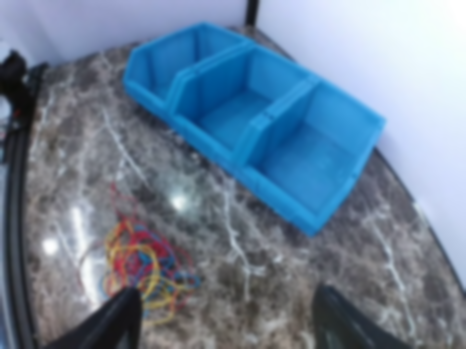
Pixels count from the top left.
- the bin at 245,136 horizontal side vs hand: right
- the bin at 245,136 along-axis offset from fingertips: 271 mm
